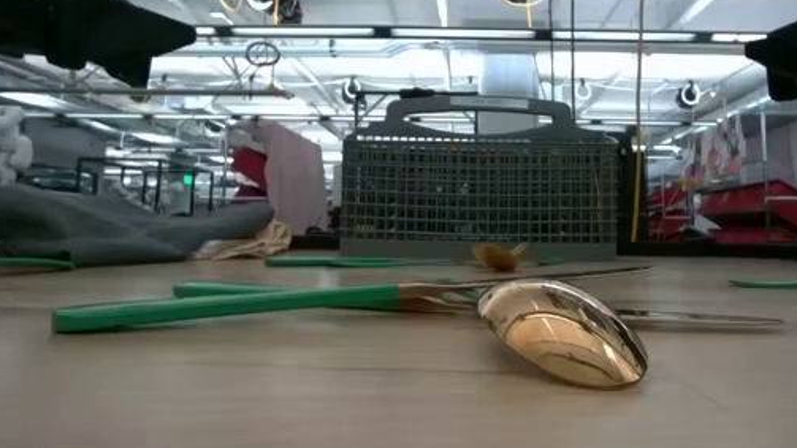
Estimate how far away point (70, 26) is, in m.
0.350
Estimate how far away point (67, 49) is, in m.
0.349
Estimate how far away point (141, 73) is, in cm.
46.6
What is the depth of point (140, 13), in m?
0.369
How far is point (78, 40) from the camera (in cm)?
35.5
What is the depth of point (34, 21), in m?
0.344
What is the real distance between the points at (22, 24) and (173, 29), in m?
0.087
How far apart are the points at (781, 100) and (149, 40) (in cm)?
50.0
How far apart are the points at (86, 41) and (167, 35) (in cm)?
5.0
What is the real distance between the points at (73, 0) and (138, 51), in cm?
4.9
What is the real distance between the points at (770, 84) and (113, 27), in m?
0.522
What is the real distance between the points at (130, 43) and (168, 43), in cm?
2.4
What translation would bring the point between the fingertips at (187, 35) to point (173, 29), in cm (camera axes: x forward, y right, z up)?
-0.7, -0.7, 0.3
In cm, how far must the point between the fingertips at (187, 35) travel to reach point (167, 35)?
1.4
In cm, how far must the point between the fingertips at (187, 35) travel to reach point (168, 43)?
1.4
